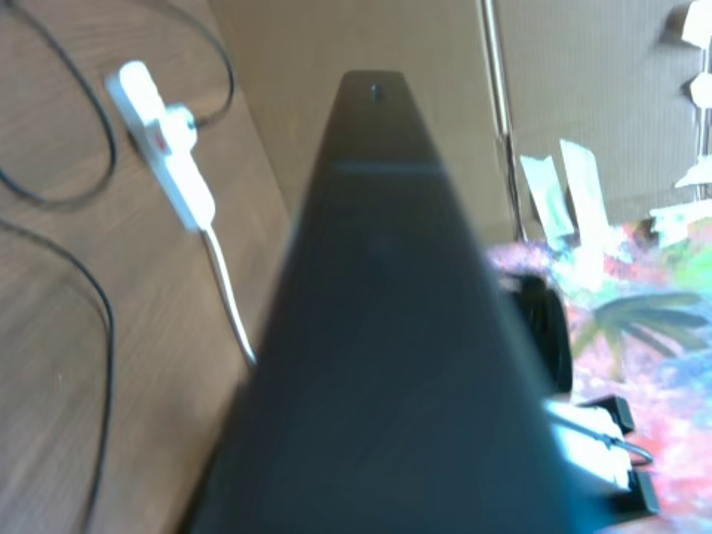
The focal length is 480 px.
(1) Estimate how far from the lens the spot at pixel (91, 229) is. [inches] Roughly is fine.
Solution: 18 inches
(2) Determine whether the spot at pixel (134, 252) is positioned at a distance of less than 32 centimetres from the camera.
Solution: No
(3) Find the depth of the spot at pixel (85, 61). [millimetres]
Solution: 501 millimetres
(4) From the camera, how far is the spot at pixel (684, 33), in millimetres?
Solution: 752 millimetres
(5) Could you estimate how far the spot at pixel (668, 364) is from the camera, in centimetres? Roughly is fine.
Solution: 107 centimetres
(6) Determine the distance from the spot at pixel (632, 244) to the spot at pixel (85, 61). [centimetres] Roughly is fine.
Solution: 94 centimetres
